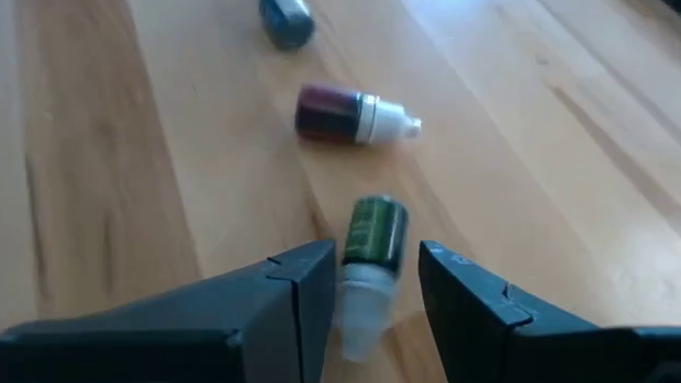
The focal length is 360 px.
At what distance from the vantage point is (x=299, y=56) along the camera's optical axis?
16.7cm

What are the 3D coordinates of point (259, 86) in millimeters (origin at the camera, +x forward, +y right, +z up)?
(155, -35, 46)

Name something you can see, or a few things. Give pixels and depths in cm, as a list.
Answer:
- dark red bottle (339, 113): 13.3 cm
- green food coloring bottle (376, 238): 10.9 cm

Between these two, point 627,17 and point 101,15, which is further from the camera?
point 627,17

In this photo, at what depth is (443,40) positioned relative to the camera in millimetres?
187

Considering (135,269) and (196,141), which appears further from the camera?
(196,141)

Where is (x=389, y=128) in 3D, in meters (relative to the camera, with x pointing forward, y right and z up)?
(0.136, 0.019, 0.024)

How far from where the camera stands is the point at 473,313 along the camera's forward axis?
6.9 cm

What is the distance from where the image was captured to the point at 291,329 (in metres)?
0.059

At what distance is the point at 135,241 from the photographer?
11.6 centimetres

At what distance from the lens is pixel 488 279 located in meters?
0.077

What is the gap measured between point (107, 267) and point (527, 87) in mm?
195

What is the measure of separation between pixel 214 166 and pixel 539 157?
13.7 cm

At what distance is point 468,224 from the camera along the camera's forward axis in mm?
134

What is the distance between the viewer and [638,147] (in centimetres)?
16.6

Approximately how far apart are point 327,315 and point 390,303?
2.8cm

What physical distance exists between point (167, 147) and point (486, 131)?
0.133 meters
